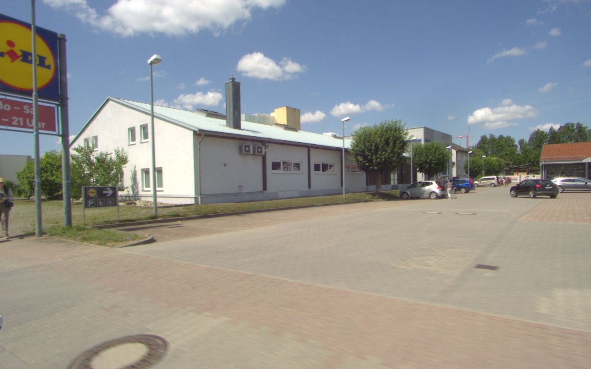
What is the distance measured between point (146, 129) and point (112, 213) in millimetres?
9343

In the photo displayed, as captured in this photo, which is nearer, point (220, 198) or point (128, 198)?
point (220, 198)

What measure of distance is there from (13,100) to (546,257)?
42.6 feet

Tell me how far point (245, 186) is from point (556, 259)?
16854mm

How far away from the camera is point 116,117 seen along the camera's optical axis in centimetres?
2361

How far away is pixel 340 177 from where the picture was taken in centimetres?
2962

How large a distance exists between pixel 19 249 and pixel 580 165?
61.8 m

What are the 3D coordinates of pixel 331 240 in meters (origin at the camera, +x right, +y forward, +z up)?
(0.88, 8.10, -1.31)

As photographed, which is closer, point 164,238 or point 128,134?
point 164,238

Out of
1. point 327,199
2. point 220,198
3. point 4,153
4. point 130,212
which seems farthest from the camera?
point 4,153

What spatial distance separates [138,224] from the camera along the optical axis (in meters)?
12.1

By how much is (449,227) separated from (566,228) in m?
2.92

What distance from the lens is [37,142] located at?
8.90m

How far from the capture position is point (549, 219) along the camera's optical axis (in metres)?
11.1

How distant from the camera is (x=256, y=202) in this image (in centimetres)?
1860

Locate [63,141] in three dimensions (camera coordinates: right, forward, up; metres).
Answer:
(-7.01, 9.93, 1.24)

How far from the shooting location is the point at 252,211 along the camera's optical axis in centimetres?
1670

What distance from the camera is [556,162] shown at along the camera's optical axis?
46937 millimetres

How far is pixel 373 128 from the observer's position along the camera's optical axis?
29.7 metres

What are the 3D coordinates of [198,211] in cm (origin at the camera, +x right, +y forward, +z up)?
(-428, 1461, -117)

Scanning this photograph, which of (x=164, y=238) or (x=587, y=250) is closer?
(x=587, y=250)

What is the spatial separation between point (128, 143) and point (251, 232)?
16.9 meters

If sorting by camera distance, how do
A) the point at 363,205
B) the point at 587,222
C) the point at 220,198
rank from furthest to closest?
the point at 363,205, the point at 220,198, the point at 587,222
